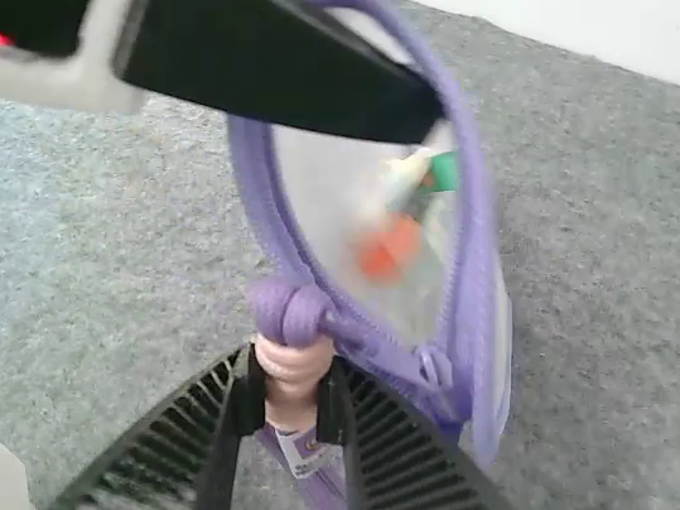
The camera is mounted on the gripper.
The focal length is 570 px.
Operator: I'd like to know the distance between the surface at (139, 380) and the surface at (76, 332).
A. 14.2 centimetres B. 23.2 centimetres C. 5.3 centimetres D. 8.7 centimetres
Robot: C.
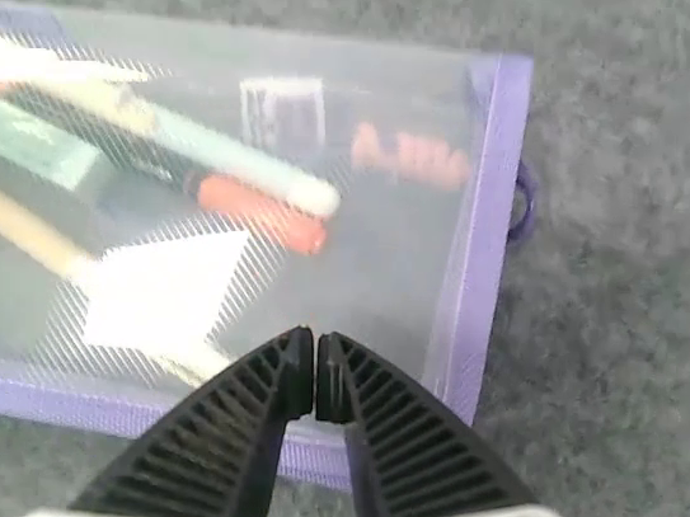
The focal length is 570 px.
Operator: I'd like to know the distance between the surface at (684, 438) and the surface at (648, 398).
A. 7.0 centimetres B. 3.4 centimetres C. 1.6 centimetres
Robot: C.
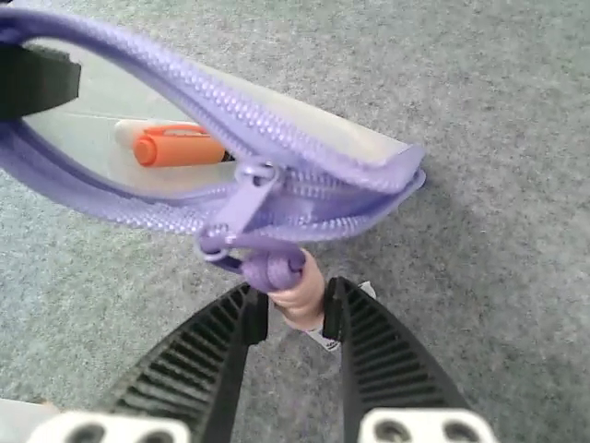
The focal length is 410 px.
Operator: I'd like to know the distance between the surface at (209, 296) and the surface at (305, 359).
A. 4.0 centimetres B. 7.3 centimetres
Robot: B.
